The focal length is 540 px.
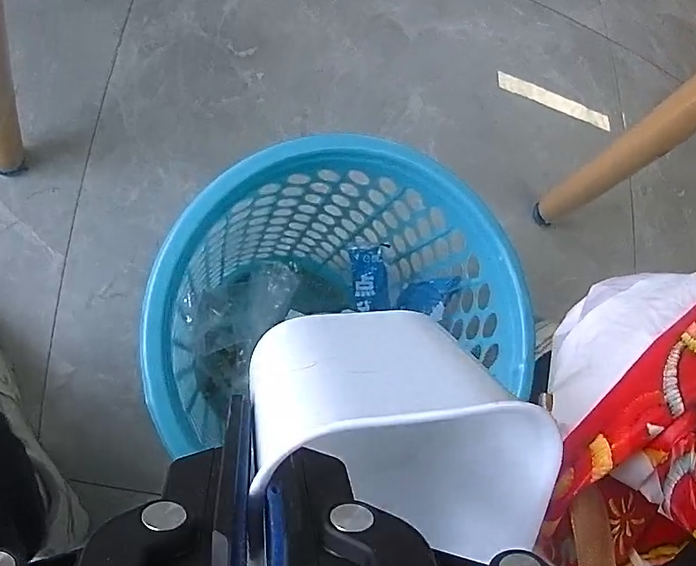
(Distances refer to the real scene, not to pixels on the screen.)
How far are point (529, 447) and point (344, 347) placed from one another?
0.168 feet

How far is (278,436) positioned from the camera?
10.2cm

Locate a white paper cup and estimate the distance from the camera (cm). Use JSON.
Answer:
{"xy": [388, 397], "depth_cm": 10.9}

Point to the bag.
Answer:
(678, 405)

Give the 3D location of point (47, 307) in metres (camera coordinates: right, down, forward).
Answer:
(-0.311, 0.026, 0.501)

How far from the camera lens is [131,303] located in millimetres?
532

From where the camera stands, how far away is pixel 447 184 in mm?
375

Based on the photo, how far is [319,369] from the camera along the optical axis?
0.12 metres

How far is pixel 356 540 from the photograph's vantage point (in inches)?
2.99

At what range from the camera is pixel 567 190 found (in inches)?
24.79

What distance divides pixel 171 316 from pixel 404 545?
0.27 meters

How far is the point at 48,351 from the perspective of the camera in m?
0.49

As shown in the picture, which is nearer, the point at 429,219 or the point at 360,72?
the point at 429,219

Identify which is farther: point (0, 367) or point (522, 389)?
point (0, 367)

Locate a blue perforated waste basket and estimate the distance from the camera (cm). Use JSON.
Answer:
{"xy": [423, 194], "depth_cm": 39.1}

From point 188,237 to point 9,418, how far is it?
0.28 m

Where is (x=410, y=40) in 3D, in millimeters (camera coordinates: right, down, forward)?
(96, -333, 698)

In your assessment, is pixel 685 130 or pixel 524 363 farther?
pixel 685 130

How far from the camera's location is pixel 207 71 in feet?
1.96

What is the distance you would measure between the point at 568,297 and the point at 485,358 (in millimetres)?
372
